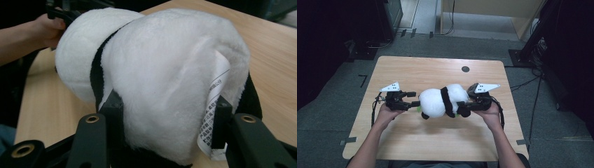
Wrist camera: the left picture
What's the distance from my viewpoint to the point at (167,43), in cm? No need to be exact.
9 centimetres
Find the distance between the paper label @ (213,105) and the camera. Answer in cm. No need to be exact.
7 centimetres
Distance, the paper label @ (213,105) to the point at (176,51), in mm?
36 millimetres
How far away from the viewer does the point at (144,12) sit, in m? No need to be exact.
0.55 metres
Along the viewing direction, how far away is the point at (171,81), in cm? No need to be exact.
7 centimetres
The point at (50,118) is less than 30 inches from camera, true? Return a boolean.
True
